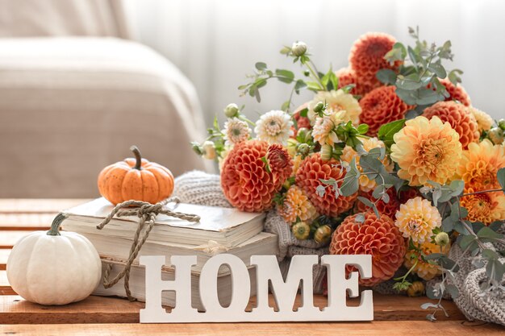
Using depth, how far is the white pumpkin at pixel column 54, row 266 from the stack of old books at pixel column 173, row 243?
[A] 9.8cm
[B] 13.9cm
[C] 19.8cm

[B]

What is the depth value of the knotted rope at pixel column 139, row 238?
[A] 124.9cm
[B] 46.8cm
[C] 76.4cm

[A]

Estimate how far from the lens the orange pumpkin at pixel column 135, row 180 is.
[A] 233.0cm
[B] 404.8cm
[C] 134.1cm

[C]

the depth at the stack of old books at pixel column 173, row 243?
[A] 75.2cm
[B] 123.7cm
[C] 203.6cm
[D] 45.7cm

[B]

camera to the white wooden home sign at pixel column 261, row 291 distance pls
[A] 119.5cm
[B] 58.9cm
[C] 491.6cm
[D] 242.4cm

[A]

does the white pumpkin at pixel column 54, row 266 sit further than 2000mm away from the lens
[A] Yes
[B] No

[B]

